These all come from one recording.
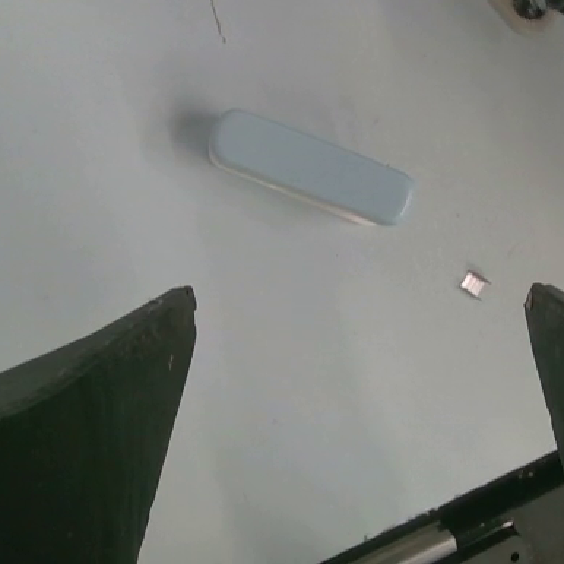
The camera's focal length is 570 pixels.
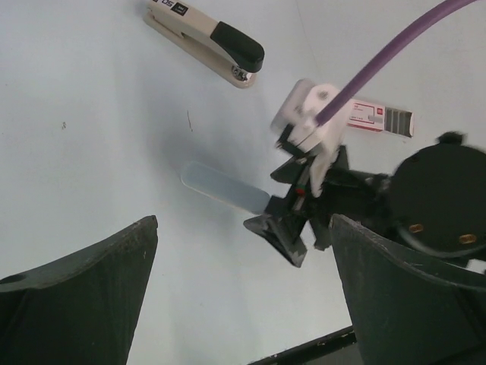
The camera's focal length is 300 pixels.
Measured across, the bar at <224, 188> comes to 28 mm.
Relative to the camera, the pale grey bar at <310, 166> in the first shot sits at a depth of 276 mm.
